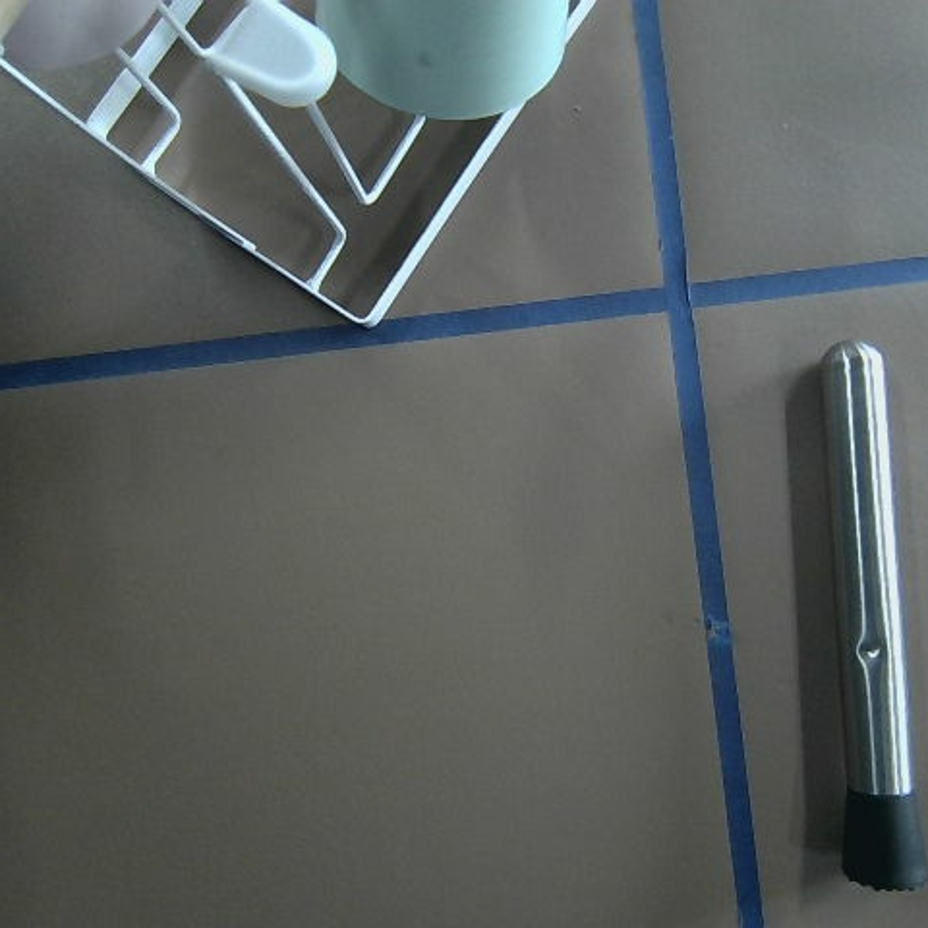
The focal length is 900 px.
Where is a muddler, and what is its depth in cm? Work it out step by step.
Pixel: (872, 600)
Edges: (863, 342), (887, 891)
Span in the image = sqrt((887 - 863)**2 + (891 - 342)**2) = 550 px
Physical span ~ 21.3 cm
Depth = focal length * physical span / span in the image = 900 * 21.3 / 550 = 34.9 cm
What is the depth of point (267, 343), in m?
0.352
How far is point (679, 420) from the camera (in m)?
0.357
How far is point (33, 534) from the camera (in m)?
0.352
